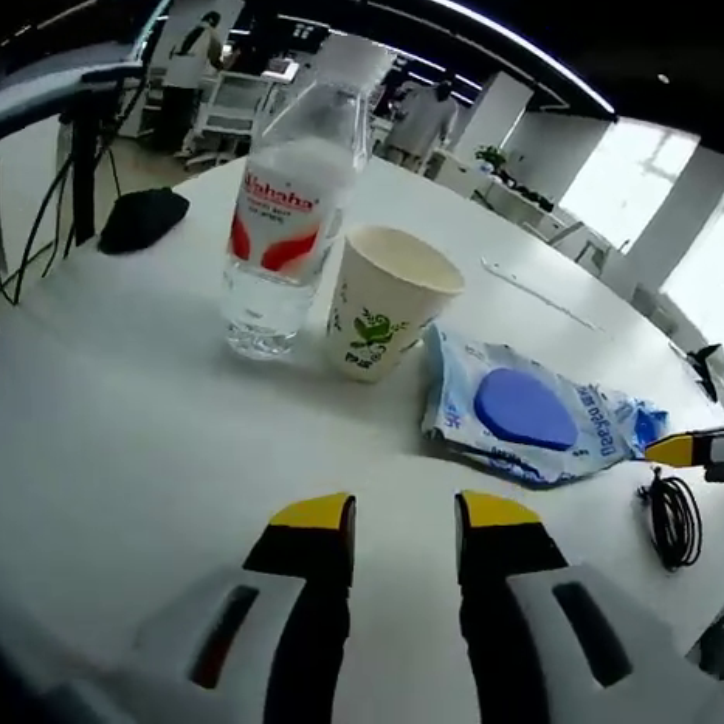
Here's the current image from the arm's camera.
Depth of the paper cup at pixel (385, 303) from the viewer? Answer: Roughly 165 mm.
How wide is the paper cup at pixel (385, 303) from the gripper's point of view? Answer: Roughly 61 mm.
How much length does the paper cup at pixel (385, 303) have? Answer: Roughly 94 mm.
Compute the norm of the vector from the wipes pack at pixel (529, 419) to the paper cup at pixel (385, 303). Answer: Roughly 154 mm.
